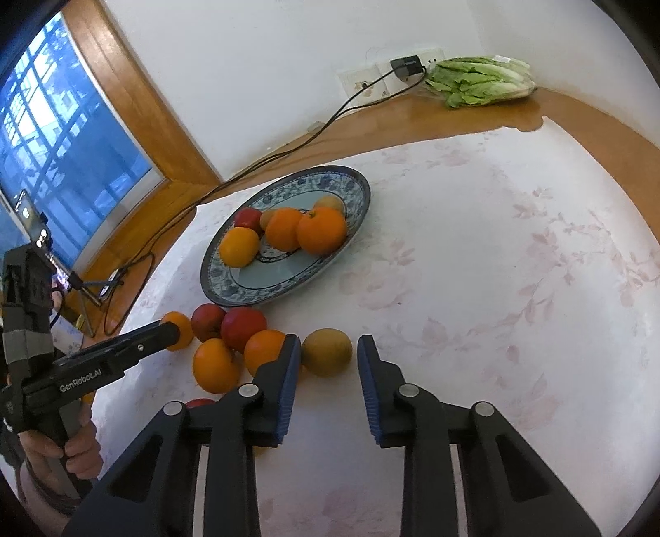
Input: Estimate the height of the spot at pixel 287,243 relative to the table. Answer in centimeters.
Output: Around 2.1 cm.
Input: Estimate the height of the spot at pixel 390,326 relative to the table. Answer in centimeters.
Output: Around 0.0 cm.
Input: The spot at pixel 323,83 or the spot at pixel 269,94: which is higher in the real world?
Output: The spot at pixel 269,94.
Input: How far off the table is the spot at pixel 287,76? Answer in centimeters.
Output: Around 13.3 cm.
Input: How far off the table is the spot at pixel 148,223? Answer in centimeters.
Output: Around 4.2 cm.
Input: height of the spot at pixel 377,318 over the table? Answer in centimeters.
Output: Around 0.0 cm.
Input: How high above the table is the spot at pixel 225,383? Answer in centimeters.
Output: Around 1.6 cm.
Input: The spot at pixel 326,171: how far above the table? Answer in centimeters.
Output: Around 1.8 cm.
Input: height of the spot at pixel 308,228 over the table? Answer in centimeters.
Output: Around 3.3 cm.
